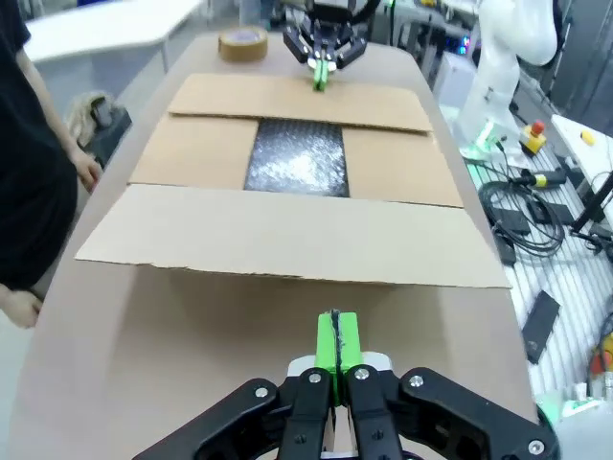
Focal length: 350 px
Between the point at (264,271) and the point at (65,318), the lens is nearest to the point at (264,271).
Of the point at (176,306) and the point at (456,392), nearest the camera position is the point at (456,392).
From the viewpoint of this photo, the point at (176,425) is 11.1 inches away.
